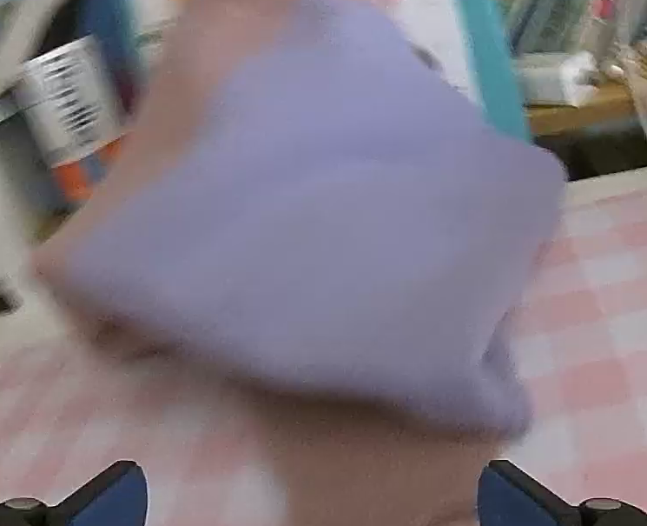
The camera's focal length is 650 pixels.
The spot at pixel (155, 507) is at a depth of 0.246 meters.
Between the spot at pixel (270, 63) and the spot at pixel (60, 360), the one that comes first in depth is the spot at pixel (270, 63).
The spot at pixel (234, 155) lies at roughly 0.283 meters from the camera.
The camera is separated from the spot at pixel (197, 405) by 0.302 meters.
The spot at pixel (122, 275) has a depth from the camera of 0.260 meters.
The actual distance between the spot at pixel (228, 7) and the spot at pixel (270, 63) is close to 0.072 meters.
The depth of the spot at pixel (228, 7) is 0.360 meters.
